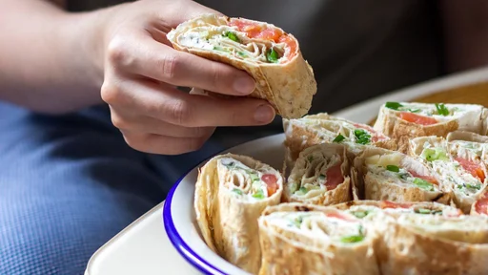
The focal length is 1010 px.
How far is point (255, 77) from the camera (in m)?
0.484
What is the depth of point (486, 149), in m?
0.509
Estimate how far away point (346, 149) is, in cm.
51.3
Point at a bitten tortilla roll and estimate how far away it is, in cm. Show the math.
Location: (253, 58)
Opposite edges: (188, 20), (315, 93)
Span in pixels = sqrt((315 - 188)**2 + (93 - 20)**2) = 146 px
Actual span ~ 7.2 cm
Depth = focal length * actual span / span in pixels = 1010 * 7.2 / 146 = 49.8 cm
